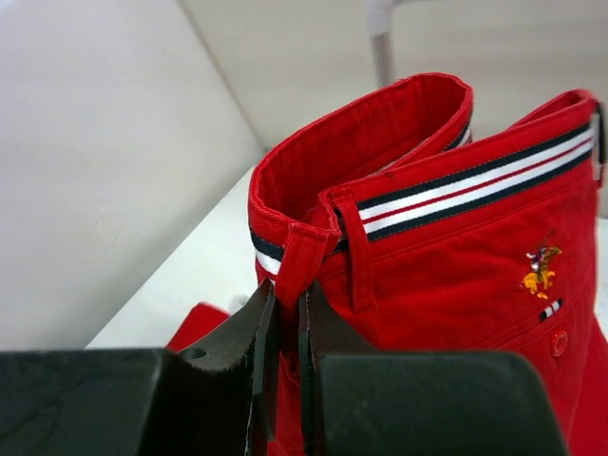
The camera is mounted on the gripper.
The straight-line distance between the waistband at pixel [285, 294] and point [558, 238] is 14.3 cm.
The distance of point [378, 203] from point [112, 317] is about 93.8 cm.
Between the waistband at pixel [285, 294] and point [95, 294], the one that comes first in depth is the waistband at pixel [285, 294].
The distance between the lens and point [121, 391] is 3.1 cm.
The z-distance from the camera to point [3, 302] is 73.2 cm.
Measured from the camera, the farther of point [112, 317] and point [408, 268] is point [112, 317].
Comparing point [558, 238] with point [378, 203], the nearer to the camera is point [378, 203].
